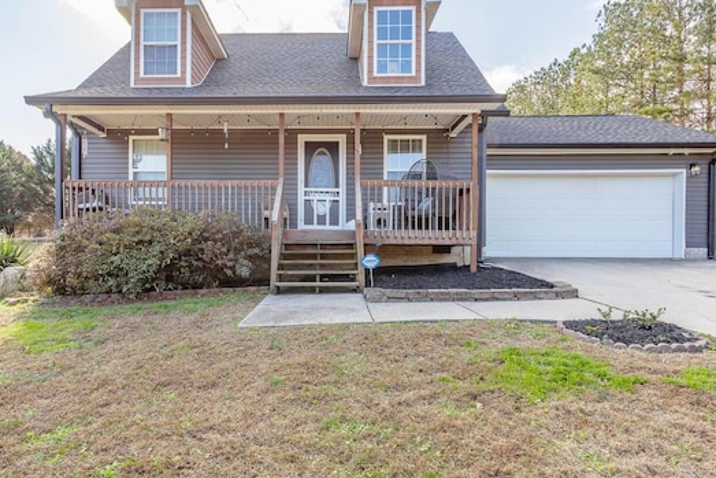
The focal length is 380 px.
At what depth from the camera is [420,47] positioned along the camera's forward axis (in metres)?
8.25

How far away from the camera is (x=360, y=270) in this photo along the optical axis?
6268 millimetres

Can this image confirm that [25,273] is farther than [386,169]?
No

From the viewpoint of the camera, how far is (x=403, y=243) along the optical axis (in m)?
7.00

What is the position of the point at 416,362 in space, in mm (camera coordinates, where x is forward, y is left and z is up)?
(3106, -458, -979)

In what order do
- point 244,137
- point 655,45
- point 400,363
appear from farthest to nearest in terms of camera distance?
1. point 655,45
2. point 244,137
3. point 400,363

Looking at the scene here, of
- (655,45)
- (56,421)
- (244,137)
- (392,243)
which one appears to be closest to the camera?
(56,421)

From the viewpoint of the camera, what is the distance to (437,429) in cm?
219

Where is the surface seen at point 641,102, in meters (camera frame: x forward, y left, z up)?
(18.50, -13.01, 6.36)

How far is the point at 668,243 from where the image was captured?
998 centimetres

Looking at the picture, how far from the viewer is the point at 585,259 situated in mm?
9760

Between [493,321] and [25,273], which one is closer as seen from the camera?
[493,321]

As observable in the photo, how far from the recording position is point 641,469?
6.32 ft

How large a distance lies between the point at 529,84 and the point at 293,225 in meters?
22.6

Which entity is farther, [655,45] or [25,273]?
[655,45]

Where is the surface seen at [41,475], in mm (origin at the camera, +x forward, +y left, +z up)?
(1779, 1548, -1156)

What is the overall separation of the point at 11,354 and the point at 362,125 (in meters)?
7.14

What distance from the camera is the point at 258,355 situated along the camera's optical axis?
3.30m

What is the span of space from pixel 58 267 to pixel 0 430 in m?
4.43

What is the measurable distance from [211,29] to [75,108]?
359cm

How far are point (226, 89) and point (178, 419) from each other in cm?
719

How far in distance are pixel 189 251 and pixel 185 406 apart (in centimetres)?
402

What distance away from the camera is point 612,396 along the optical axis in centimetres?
261
